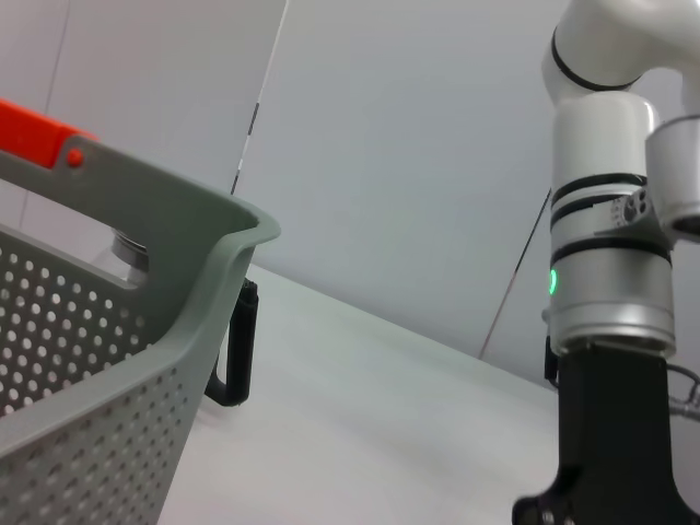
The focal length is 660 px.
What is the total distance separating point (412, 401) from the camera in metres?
0.64

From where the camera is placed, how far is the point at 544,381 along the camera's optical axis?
853 millimetres

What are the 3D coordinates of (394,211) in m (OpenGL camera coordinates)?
(0.066, 0.071, -0.850)

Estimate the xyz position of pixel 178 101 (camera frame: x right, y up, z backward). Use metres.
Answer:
(-0.171, 0.173, -0.700)

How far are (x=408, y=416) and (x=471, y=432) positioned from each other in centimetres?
6.3

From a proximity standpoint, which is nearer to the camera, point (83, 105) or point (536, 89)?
point (83, 105)

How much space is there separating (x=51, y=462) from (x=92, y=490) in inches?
1.43

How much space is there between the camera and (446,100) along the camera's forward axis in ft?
2.65

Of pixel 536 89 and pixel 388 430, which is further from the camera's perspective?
pixel 536 89

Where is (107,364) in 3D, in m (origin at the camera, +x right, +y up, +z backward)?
(-0.119, -0.050, -0.339)

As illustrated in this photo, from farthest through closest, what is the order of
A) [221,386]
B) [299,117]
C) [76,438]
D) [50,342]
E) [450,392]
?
[299,117]
[450,392]
[221,386]
[50,342]
[76,438]

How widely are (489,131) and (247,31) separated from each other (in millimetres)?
309

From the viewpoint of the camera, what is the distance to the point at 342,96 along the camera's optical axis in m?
0.83

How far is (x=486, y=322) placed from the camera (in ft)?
2.80

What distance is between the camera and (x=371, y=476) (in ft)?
1.61

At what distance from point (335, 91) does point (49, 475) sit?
0.70m

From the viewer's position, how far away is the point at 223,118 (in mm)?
799

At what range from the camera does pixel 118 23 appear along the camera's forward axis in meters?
0.57

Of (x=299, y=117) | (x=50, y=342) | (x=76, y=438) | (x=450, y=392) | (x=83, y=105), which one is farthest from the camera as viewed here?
(x=299, y=117)

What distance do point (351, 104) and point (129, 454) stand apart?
65.9 centimetres

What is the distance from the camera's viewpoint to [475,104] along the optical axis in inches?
31.66

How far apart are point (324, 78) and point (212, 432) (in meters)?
0.50

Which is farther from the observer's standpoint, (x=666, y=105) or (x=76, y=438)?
(x=666, y=105)
